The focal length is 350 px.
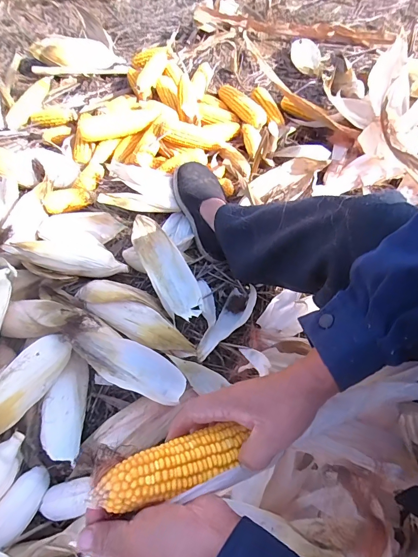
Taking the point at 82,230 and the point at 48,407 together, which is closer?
the point at 48,407

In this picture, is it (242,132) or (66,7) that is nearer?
(242,132)

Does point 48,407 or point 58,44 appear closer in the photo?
point 48,407

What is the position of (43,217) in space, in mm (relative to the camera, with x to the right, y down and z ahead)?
(-352, -130, 741)

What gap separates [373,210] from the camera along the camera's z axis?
1.214 feet

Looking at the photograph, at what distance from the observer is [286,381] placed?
0.31m

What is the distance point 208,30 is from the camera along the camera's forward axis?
113.3cm

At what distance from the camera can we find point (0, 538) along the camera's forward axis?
431mm

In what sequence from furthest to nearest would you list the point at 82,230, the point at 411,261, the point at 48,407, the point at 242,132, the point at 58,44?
the point at 58,44 > the point at 242,132 > the point at 82,230 > the point at 48,407 > the point at 411,261

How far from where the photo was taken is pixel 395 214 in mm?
364

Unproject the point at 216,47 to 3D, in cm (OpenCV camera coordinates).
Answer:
(2.4, -72.4, 110.2)

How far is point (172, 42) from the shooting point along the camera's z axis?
113.4 centimetres

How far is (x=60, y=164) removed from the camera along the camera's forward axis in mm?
818

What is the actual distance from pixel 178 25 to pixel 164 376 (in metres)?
1.22

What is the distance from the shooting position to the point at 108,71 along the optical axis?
109.2 centimetres

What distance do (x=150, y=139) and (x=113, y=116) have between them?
142mm

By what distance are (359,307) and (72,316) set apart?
1.264ft

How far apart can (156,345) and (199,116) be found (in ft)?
1.98

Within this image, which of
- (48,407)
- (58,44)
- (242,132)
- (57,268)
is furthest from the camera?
(58,44)

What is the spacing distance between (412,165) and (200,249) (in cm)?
45.4

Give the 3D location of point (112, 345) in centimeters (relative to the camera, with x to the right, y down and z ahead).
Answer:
(-15.1, 10.5, 54.3)

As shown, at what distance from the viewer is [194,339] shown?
1.989ft

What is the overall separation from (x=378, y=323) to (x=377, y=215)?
13.5 centimetres
